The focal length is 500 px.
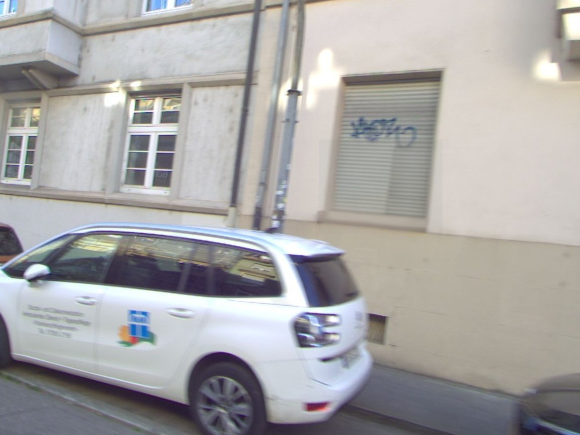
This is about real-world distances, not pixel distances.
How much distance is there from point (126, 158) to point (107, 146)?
1.40 feet

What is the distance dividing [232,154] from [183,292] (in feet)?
15.0

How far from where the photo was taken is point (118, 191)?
31.2 ft

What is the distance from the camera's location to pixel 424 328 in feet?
22.2

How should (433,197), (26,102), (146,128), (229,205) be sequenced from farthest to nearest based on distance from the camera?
(26,102)
(146,128)
(229,205)
(433,197)

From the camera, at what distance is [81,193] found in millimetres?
9786

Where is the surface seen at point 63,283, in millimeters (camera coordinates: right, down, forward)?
(-2170, 600, 4554)

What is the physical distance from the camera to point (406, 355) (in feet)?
22.4

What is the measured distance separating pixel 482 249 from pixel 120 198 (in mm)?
6241

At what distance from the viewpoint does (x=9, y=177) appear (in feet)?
37.0

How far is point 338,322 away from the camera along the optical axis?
3.90 m

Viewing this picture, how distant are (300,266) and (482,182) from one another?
3.90 m

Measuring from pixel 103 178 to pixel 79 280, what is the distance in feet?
18.2

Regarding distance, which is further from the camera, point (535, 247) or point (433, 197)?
point (433, 197)

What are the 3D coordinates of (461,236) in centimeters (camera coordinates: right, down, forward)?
(220, 25, 677)

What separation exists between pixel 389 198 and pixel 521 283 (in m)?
2.29

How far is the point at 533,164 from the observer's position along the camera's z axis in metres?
6.54

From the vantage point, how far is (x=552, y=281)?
627 centimetres

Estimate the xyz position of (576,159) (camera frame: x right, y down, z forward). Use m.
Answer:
(3.35, -0.64, 6.37)

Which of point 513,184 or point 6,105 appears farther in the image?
point 6,105

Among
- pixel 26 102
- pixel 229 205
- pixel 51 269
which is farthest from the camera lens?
pixel 26 102

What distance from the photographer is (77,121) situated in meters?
10.1

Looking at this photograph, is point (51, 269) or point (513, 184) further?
point (513, 184)
